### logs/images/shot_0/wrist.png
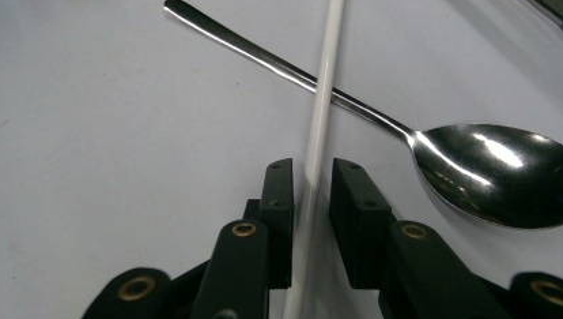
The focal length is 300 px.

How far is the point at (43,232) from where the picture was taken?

Its depth is about 4.6 inches.

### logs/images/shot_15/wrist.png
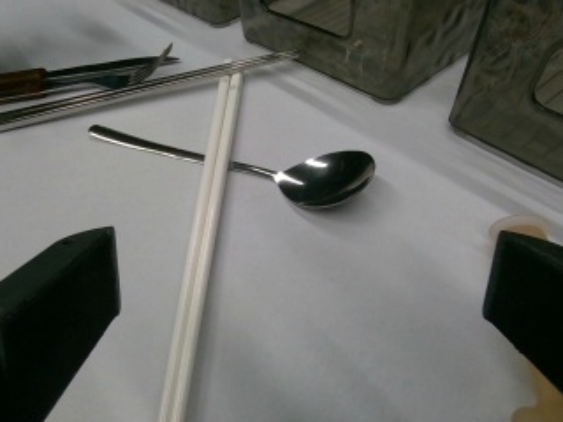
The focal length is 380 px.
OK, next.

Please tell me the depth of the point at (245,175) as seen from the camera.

The depth is 8.1 inches.

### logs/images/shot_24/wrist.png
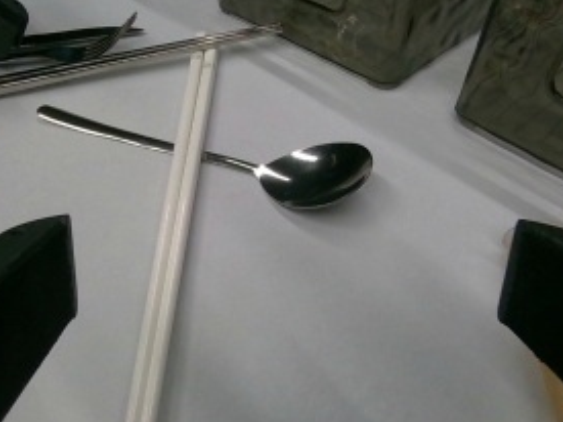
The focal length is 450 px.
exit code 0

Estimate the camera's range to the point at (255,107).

9.2 inches, roughly.

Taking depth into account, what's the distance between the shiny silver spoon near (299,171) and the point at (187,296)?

~2.7 inches

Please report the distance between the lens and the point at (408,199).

Its depth is about 7.5 inches.

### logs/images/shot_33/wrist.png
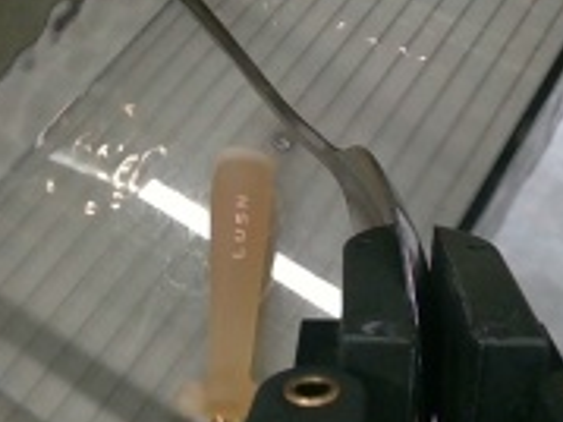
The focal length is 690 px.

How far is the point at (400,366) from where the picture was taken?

Around 2.9 inches.

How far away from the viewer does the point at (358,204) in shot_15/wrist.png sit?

That's 7.3 inches.

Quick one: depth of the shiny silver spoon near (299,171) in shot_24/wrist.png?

Estimated at 7.3 inches.

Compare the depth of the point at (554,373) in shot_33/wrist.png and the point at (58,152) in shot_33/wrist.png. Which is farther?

The point at (58,152) in shot_33/wrist.png is further.

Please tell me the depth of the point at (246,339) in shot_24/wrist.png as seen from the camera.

Depth: 6.0 inches.

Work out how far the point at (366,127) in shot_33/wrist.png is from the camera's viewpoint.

The point at (366,127) in shot_33/wrist.png sits about 9.2 inches away.

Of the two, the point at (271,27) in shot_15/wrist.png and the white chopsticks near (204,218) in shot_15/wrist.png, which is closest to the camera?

That would be the white chopsticks near (204,218) in shot_15/wrist.png.

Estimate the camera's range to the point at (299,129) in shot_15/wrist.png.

Its depth is about 9.0 inches.

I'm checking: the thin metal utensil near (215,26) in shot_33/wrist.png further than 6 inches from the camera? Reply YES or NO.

YES

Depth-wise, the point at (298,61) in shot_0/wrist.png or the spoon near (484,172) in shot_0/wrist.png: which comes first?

The spoon near (484,172) in shot_0/wrist.png is nearer.

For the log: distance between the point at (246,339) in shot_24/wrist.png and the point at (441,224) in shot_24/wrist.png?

Approximately 3.5 inches.

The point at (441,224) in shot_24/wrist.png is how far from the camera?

Estimated at 7.2 inches.

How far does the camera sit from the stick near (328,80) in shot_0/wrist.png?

It's roughly 5.0 inches from the lens.

